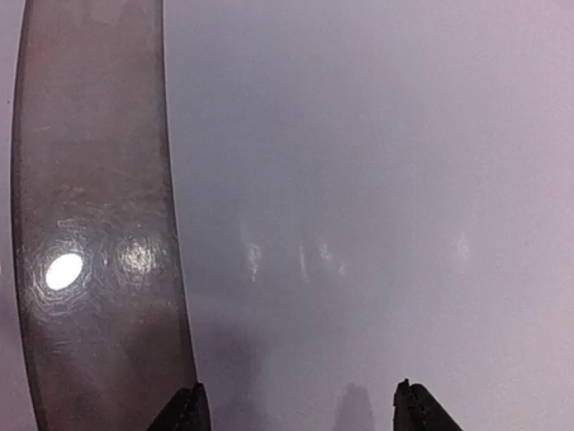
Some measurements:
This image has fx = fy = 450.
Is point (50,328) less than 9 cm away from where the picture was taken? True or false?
False.
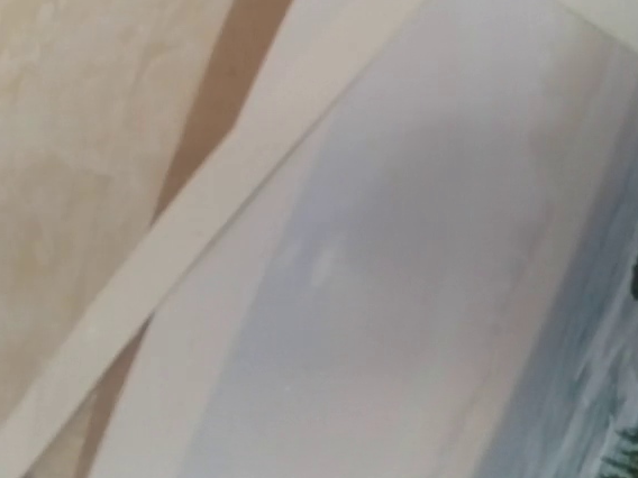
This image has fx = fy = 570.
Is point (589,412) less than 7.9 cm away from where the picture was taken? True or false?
False.
